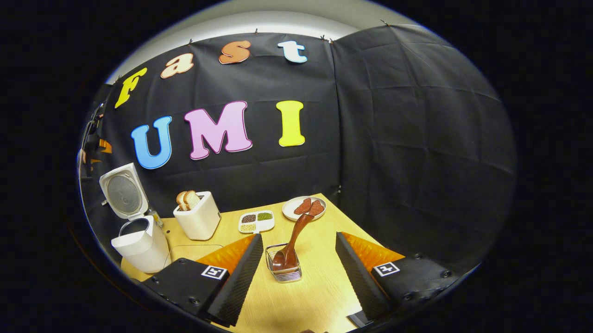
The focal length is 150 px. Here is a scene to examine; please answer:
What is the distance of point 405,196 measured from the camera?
65.0 centimetres

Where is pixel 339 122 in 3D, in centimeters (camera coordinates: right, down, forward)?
(30.7, -39.6, 99.6)

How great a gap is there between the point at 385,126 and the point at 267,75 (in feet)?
2.588

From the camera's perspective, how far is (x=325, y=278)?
0.284 metres

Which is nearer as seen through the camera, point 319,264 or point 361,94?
point 319,264

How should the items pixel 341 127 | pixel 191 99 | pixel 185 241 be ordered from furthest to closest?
pixel 341 127
pixel 191 99
pixel 185 241

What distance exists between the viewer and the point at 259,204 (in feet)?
2.801

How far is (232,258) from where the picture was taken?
86mm

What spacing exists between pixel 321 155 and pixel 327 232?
2.044 ft

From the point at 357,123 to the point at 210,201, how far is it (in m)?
0.971

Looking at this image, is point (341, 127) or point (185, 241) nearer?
point (185, 241)

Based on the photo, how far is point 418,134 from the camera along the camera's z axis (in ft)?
1.766

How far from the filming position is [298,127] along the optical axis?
0.873 m

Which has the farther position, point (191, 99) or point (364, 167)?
point (364, 167)

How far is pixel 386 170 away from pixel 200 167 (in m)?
1.040

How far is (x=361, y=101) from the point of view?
2.603 feet

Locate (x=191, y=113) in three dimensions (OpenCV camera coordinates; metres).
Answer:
(-0.572, -0.348, 0.590)

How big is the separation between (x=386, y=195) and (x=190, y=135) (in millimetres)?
1175

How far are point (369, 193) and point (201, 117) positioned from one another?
1115 mm

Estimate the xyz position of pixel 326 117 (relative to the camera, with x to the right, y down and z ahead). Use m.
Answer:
(0.197, -0.413, 0.944)

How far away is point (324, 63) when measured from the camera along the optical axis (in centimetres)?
86.8

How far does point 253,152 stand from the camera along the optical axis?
789mm

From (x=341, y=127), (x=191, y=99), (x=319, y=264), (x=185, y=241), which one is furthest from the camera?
(x=341, y=127)
